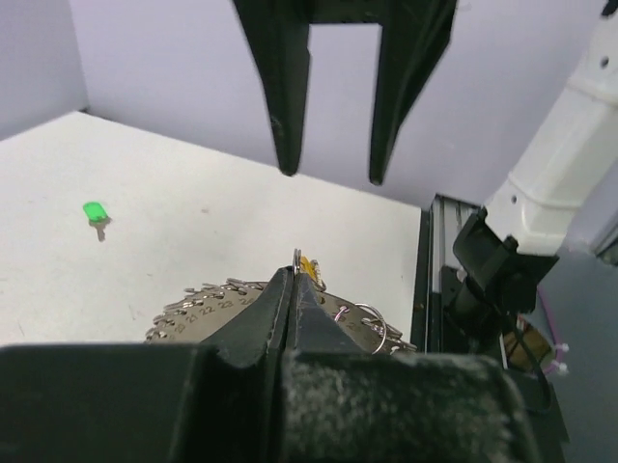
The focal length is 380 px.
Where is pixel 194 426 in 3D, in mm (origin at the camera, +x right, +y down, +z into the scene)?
(-11, 18, 36)

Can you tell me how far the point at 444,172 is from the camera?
0.674 metres

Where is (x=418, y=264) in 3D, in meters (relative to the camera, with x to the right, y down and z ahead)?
(0.161, 0.042, 0.547)

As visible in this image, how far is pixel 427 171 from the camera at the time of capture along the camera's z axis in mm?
681

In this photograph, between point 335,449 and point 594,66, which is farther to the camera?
point 594,66

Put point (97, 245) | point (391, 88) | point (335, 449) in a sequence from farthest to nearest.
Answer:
point (97, 245) → point (391, 88) → point (335, 449)

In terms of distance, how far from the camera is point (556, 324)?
49.4 cm

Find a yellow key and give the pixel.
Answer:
[309,264]

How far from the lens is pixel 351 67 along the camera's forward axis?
24.12 inches

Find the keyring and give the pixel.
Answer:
(382, 332)

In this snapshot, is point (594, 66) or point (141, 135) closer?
point (594, 66)

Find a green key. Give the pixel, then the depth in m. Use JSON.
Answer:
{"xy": [94, 211], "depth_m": 0.515}

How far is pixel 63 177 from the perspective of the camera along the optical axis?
1.884 feet

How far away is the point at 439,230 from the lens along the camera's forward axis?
2.064ft

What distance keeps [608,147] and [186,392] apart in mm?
365

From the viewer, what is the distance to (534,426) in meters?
0.370

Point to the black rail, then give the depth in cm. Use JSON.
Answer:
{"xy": [423, 280], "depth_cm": 52.3}

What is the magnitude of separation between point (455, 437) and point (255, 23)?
143 mm

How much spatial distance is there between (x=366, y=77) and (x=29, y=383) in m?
0.654

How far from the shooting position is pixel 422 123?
0.636 m

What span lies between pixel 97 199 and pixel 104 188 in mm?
30
